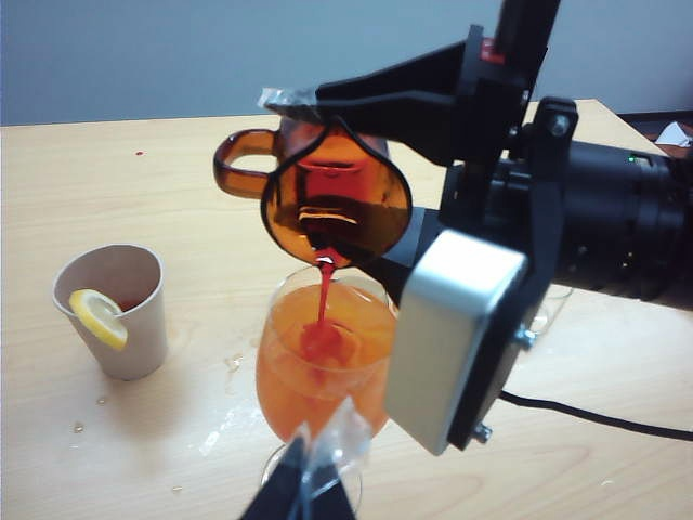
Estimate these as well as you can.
Report fingertip-to-beige cup at x=126, y=271 range. (Unit: millimetres)
Approximately 351 mm.
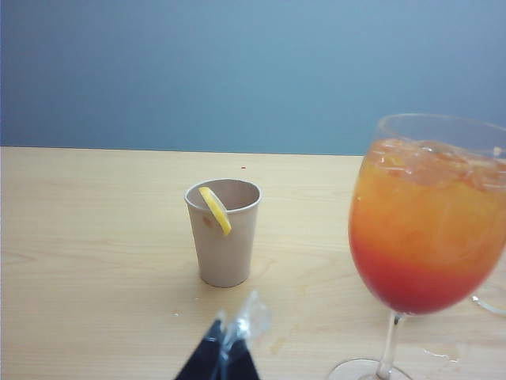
Report fingertip-to-beige cup range. (Unit: millimetres)
Approximately 249 mm.
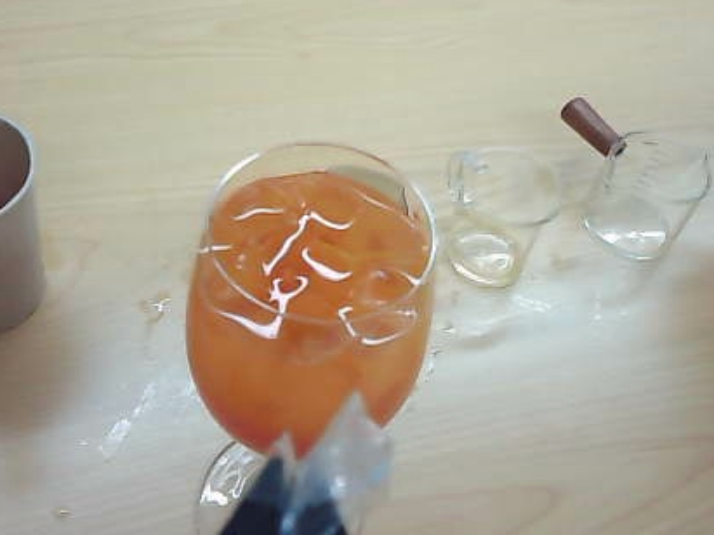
Report fingertip-to-measuring cup at x=504, y=190 range. (Unit: millimetres)
Approximately 434 mm.
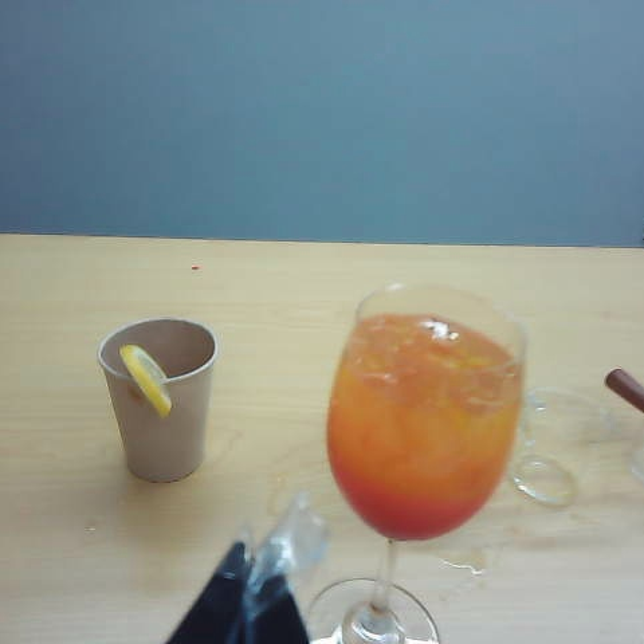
Report fingertip-to-beige cup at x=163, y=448 range. (Unit: millimetres)
Approximately 315 mm.
